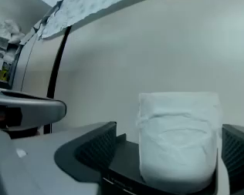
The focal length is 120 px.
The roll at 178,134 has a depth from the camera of 8.2cm.
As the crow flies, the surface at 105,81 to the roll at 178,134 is 26.2cm.
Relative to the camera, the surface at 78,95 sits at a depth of 40.6cm.
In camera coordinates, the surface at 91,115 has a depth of 34.9cm.
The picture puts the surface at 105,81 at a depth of 31.9cm.
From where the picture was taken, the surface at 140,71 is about 24.5cm away.
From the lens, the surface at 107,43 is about 33.4cm away.
